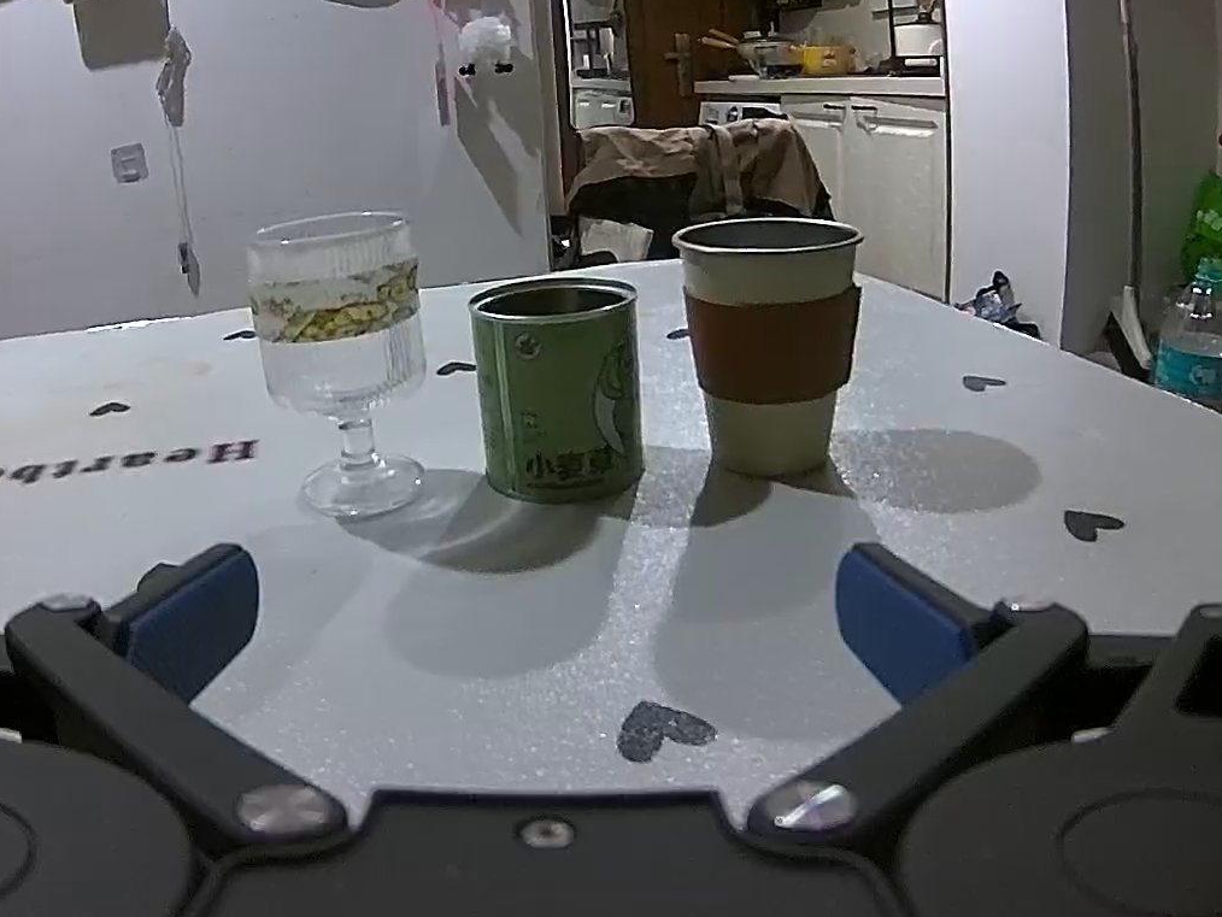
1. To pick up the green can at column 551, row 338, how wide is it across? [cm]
6.6 cm
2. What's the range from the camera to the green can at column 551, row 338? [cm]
35.6 cm
